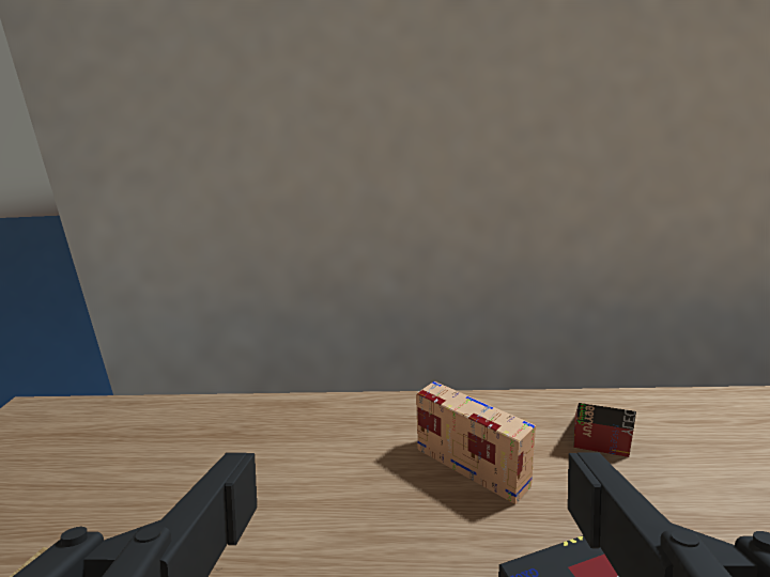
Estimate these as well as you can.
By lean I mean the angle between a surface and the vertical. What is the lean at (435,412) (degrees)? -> approx. 0 deg
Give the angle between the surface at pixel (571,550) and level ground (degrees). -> approx. 0 deg
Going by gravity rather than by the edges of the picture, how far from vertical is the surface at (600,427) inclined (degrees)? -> approx. 0 deg
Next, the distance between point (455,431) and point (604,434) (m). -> approx. 0.128 m
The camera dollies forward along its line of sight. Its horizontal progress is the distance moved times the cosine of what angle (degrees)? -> approx. 22 deg
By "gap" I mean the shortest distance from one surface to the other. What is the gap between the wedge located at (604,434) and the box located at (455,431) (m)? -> approx. 0.064 m
